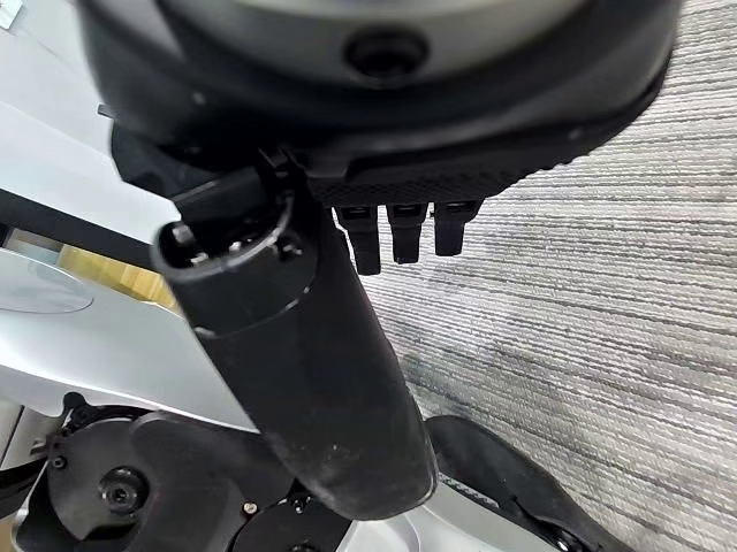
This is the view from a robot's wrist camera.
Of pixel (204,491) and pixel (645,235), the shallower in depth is pixel (204,491).
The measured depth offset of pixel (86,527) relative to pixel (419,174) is 6.7 centimetres.
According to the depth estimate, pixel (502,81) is 4.7 centimetres from the camera.
